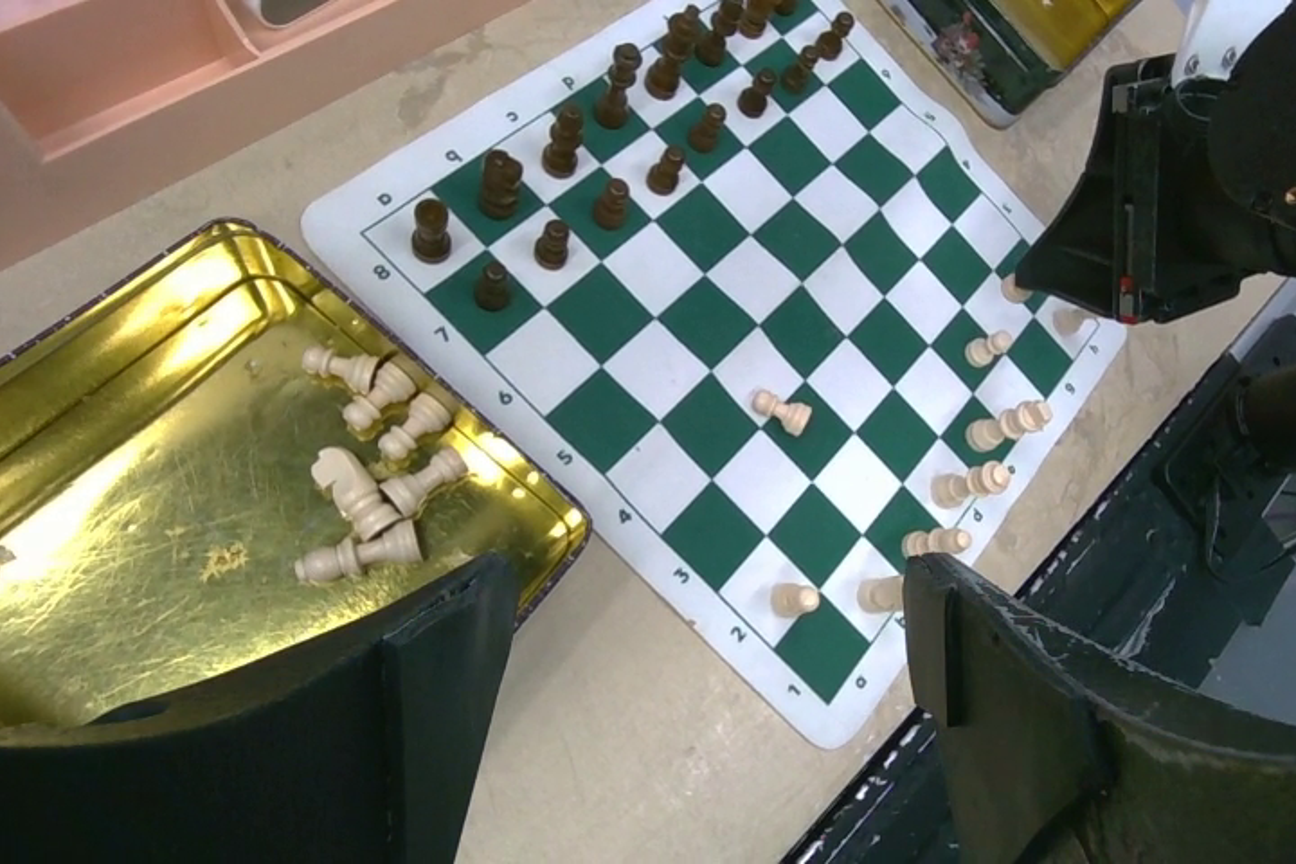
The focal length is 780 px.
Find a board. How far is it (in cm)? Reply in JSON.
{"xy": [794, 279], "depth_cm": 40.5}
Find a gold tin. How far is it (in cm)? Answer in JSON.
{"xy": [162, 422], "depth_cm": 28.5}
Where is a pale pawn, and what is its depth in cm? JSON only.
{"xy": [342, 558], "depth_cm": 28.3}
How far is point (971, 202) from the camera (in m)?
0.47
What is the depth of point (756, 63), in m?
0.43
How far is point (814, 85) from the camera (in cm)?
44.5
